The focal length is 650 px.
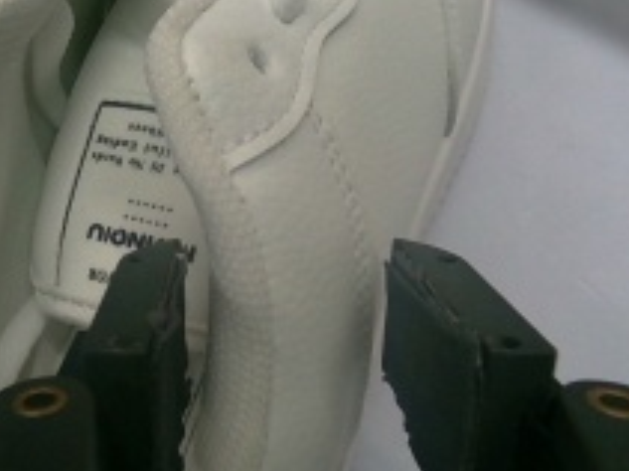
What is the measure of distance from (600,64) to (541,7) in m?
0.03

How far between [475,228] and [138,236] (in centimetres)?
9.5

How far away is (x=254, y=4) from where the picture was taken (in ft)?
0.38

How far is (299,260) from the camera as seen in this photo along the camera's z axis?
0.360 ft

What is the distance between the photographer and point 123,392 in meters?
0.07

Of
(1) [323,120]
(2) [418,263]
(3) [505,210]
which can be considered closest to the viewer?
(2) [418,263]

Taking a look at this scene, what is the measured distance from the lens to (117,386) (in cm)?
7.0

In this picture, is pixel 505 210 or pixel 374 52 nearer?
pixel 374 52

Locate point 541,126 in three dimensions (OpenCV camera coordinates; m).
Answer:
(0.064, -0.031, 0.196)

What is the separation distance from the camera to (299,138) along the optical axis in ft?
0.37

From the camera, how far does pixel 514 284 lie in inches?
7.05

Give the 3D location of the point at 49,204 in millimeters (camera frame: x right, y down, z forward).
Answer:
(-60, -7, 142)

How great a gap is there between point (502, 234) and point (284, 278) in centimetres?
9.6

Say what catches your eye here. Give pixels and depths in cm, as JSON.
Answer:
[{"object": "white shoe", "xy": [302, 198], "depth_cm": 11.1}]

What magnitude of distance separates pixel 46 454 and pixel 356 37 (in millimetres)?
97

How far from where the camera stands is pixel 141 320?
3.02 inches

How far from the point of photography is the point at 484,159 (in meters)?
0.19

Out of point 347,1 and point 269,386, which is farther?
point 347,1
